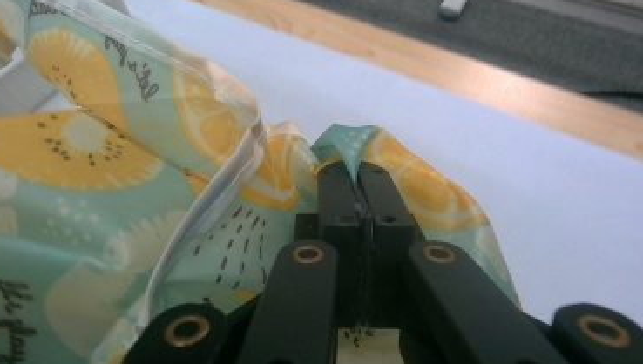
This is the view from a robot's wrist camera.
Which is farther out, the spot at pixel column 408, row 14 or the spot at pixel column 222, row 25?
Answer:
spot at pixel column 408, row 14
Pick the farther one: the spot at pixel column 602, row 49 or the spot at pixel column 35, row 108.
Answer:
spot at pixel column 602, row 49
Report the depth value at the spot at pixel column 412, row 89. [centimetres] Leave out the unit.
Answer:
26.6
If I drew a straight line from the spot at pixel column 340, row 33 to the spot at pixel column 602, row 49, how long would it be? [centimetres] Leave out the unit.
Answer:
127.8
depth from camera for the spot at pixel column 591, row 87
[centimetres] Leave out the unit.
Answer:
112.2
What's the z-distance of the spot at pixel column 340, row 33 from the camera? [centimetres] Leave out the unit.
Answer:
32.3
